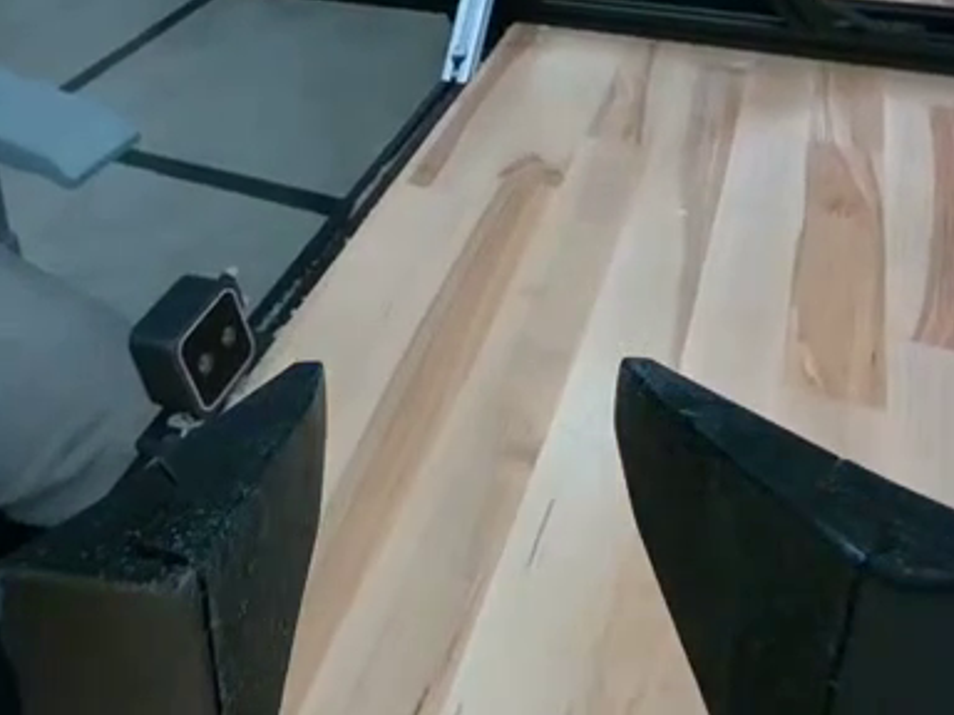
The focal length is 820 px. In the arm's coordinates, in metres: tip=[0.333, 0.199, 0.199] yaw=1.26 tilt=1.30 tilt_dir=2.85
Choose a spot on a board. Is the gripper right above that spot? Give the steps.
Board: pixel (895, 247)
Where the gripper would land: below the image
Gap right in the image ≈ 0.234 m
Gap up in the image ≈ 0.276 m
Image right, in the arm's axes = (cos(yaw), sin(yaw)) = (cos(1.26), sin(1.26)) = (0.306, 0.952)
Image up, in the arm's axes = (-sin(yaw), cos(yaw)) = (-0.952, 0.306)
Move = gap right × image right + gap up × image up = 0.234 × (0.306, 0.952) + 0.276 × (-0.952, 0.306) = (-0.191, 0.307) m
New position = tip + move = (0.333, 0.199) + (-0.191, 0.307) = (0.142, 0.506) m
Distance to move = √((-0.191)² + 0.307²) = 0.362 m
Lined up (within 0.02 m)? 0.362 ≥ 0.02, so no
